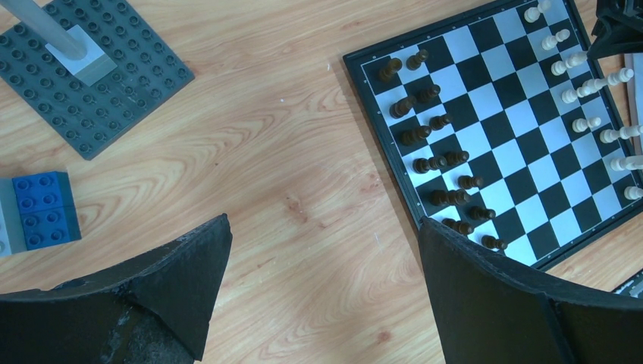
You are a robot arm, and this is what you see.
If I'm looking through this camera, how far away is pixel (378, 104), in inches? Approx. 13.7 in
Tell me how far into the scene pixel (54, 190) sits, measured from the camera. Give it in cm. Approx. 28.3 cm
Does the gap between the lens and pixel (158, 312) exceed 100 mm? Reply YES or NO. NO
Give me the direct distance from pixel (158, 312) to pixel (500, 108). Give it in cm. Approx. 40.2 cm
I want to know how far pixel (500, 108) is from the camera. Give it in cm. Approx. 37.9 cm
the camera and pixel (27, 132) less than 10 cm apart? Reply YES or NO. NO
